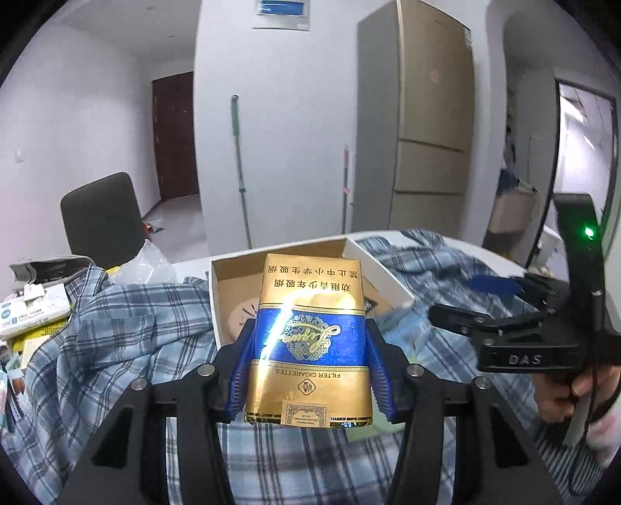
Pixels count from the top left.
### which is nearer, pixel (341, 152) or pixel (334, 361)
A: pixel (334, 361)
B: pixel (341, 152)
A

### What is the distance between the camera and the plastic bag near (144, 264)?
A: 66.9 cm
B: 31.7 cm
C: 141.2 cm
B

### How much is the distance from the plastic bag near (144, 264) to the open cardboard box near (225, 272)?
A: 7.6 cm
B: 14.2 cm
B

### the depth at the open cardboard box near (225, 272)?
A: 35.9 cm
B: 146.0 cm
C: 72.4 cm
A

